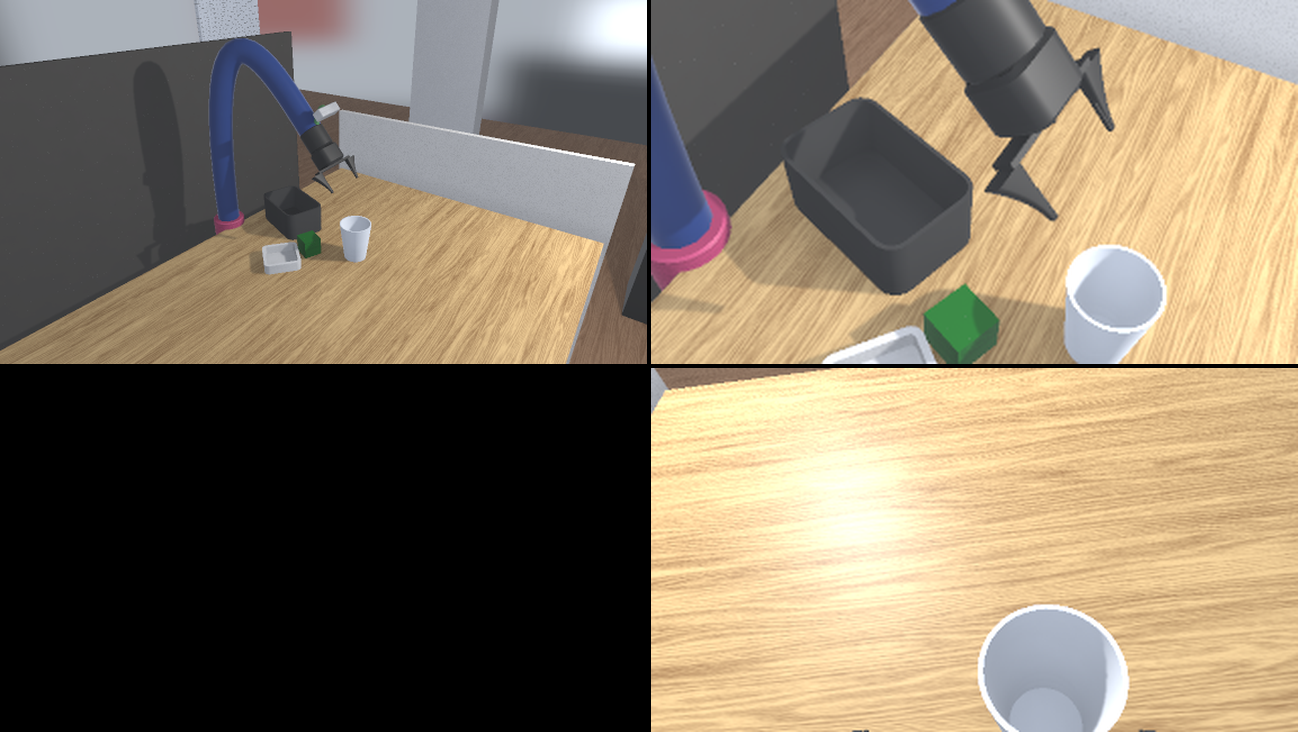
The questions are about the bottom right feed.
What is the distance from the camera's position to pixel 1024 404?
55.9 centimetres

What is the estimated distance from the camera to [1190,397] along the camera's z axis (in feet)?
1.78

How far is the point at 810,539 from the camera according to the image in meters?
0.46

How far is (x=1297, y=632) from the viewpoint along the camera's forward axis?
14.54 inches

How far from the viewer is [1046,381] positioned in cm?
58.4

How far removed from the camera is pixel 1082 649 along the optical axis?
300 millimetres

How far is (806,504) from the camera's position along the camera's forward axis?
488 mm
